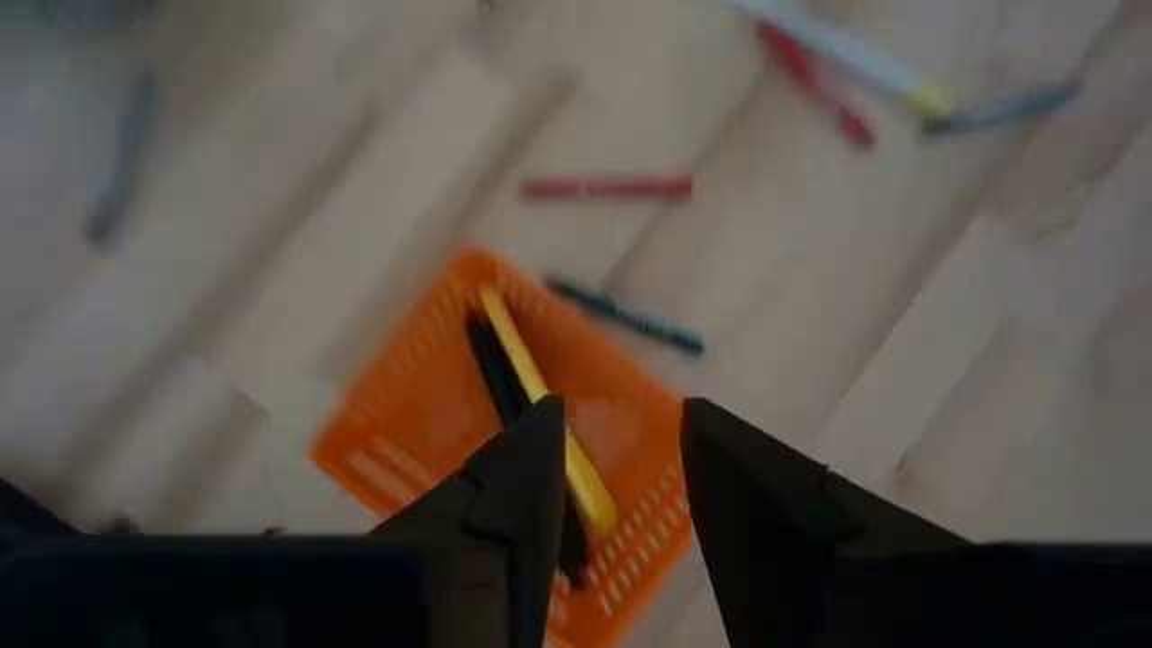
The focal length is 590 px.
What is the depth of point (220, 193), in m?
0.288
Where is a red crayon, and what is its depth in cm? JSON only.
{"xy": [607, 186], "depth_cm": 29.9}
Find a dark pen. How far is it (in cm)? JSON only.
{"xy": [627, 315], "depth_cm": 29.7}
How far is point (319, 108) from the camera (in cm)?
29.1
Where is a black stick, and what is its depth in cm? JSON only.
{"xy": [495, 368], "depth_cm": 28.5}
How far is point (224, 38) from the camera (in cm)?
28.8
